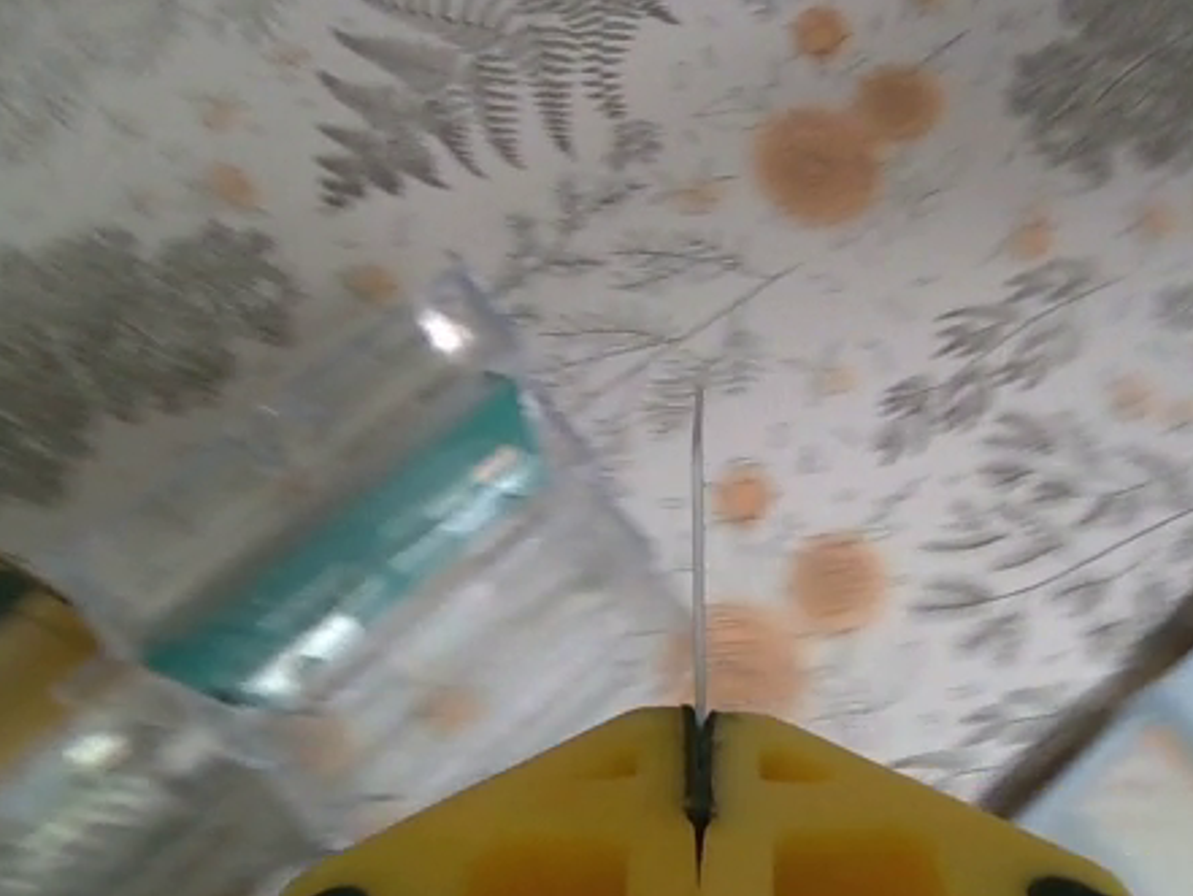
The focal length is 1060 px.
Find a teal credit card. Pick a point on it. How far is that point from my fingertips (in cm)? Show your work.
Where the fingertips would meet: at (697, 766), depth ~ 9.4 cm
Teal credit card: at (304, 610), depth ~ 22.3 cm
Ahead = object depth - fingertip depth = 22.3 - 9.4 = 12.9 cm
Right of the fingertips ~ -8.1 cm
Down from the fingertips ~ 1.4 cm
Distance = sqrt(ahead**2 + right**2 + down**2) = sqrt(12.9**2 + (-8.1)**2 + 1.4**2) = 15.3 cm
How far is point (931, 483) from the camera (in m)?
0.329
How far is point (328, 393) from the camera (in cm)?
22.6
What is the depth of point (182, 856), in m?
0.272
